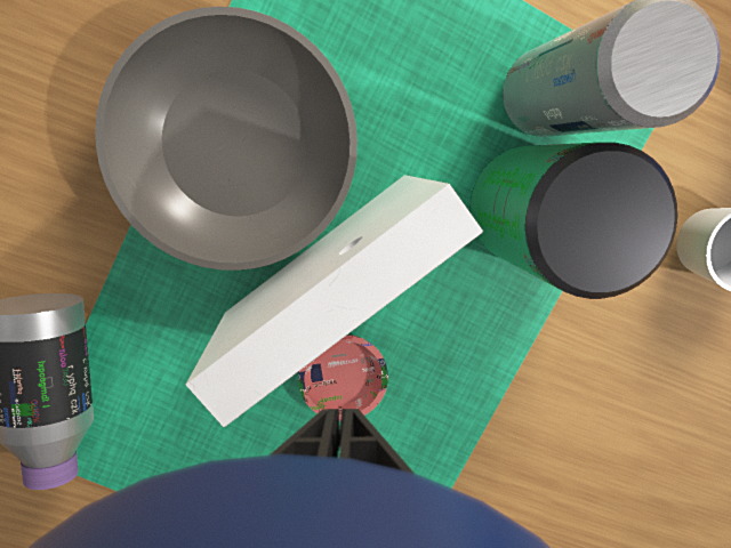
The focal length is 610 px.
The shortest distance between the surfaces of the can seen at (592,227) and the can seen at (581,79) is 0.6 cm.
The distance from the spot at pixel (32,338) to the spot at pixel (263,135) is 17.0 cm.
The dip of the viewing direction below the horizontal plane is 78°.
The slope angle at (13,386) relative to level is 7°.
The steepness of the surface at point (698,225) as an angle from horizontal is 83°.
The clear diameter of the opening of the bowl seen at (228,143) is 13.2 cm.
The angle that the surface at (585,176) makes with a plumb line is 90°.
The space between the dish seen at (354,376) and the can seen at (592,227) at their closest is 9.4 cm.
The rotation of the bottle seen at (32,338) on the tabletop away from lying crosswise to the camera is 90°.
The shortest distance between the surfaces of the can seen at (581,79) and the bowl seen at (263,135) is 9.4 cm.
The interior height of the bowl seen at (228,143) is 2.9 cm.
